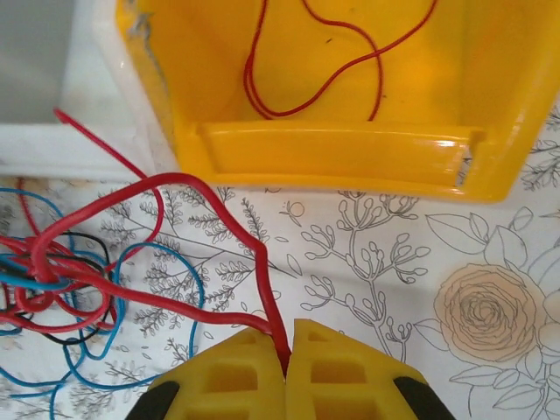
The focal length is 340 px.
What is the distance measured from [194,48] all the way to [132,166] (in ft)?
0.18

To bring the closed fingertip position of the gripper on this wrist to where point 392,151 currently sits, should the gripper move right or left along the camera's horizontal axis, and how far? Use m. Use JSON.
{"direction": "right", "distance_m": 0.035}

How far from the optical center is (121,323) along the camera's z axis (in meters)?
0.18

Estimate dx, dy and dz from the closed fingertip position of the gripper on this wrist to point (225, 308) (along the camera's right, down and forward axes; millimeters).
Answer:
(-29, 13, 73)

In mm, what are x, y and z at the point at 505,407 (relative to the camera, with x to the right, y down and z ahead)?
(86, 77, 131)

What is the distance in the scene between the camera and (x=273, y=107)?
0.536 ft

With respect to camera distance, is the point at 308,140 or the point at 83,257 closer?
the point at 308,140

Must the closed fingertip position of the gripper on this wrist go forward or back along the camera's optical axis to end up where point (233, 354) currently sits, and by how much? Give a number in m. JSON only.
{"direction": "back", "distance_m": 0.021}

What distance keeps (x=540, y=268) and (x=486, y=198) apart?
0.05m

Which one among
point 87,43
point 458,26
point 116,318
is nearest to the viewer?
point 458,26

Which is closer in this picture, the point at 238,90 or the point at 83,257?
the point at 238,90

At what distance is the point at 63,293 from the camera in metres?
0.19

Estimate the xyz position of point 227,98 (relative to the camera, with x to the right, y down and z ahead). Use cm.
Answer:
(-2.4, -4.9, 15.0)

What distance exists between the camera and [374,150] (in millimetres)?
115

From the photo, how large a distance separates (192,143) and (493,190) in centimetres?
10.4

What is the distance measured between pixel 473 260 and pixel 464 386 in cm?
5.0

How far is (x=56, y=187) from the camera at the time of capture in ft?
0.67

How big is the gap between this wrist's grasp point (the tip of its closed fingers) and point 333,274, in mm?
65

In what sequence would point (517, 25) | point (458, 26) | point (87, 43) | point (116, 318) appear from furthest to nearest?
point (87, 43)
point (116, 318)
point (458, 26)
point (517, 25)

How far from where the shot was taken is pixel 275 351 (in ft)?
0.24

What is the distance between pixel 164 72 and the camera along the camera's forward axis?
0.356ft

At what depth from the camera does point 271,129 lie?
0.12m

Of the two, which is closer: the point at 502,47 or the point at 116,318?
the point at 502,47

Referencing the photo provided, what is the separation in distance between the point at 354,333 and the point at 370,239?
0.04m

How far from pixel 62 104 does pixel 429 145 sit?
0.682 ft

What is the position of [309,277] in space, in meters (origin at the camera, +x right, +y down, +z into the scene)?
(0.012, 0.031, 0.157)

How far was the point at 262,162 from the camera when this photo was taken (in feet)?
0.42
